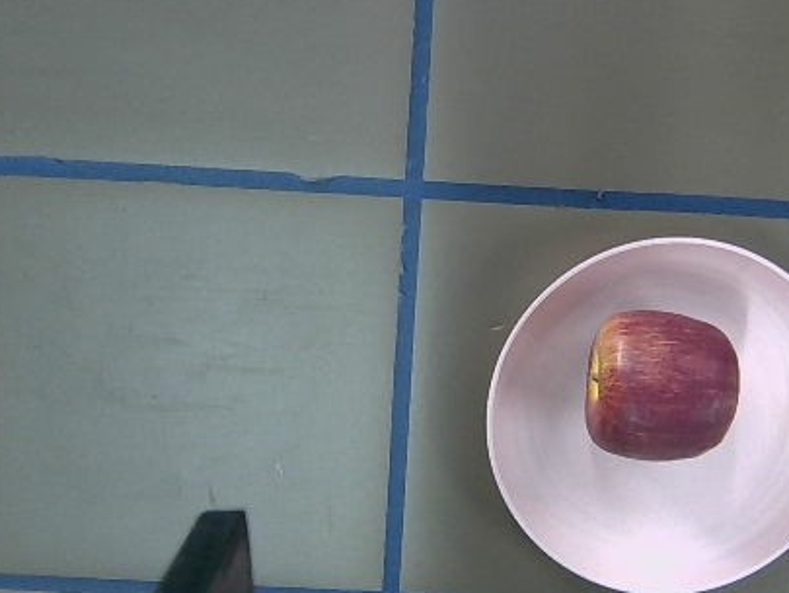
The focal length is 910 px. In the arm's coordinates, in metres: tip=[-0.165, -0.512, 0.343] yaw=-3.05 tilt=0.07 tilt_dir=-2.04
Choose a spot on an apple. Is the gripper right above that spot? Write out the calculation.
Apple: at (663, 371)
Going straight down, the gripper lands at: (467, 292)
Gap right in the picture ≈ 0.089 m
Gap up in the picture ≈ -0.029 m
Picture right, in the arm's axes = (cos(yaw), sin(yaw)) = (cos(-3.05), sin(-3.05)) = (-0.996, -0.091)
Picture up, in the arm's axes = (-sin(yaw), cos(yaw)) = (0.091, -0.996)
Move = gap right · picture right + gap up · picture up = 0.089 · (-0.996, -0.091) + (-0.029) · (0.091, -0.996) = (-0.091, 0.021) m
Target = tip + move = (-0.165, -0.512) + (-0.091, 0.021) = (-0.256, -0.491) m
Distance to move = √((-0.091)² + 0.021²) = 0.093 m
Lined up (within 0.02 m)? 0.093 ≥ 0.02, so no
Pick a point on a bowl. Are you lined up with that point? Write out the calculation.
Bowl: at (638, 527)
Going straight down, the gripper lands at: (467, 292)
Gap right in the picture ≈ 0.093 m
Gap up in the picture ≈ -0.134 m
Picture right, in the arm's axes = (cos(yaw), sin(yaw)) = (cos(-3.05), sin(-3.05)) = (-0.996, -0.091)
Picture up, in the arm's axes = (-sin(yaw), cos(yaw)) = (0.091, -0.996)
Move = gap right · picture right + gap up · picture up = 0.093 · (-0.996, -0.091) + (-0.134) · (0.091, -0.996) = (-0.105, 0.125) m
Target = tip + move = (-0.165, -0.512) + (-0.105, 0.125) = (-0.270, -0.387) m
Distance to move = √((-0.105)² + 0.125²) = 0.163 m
Lined up (within 0.02 m)? 0.163 ≥ 0.02, so no
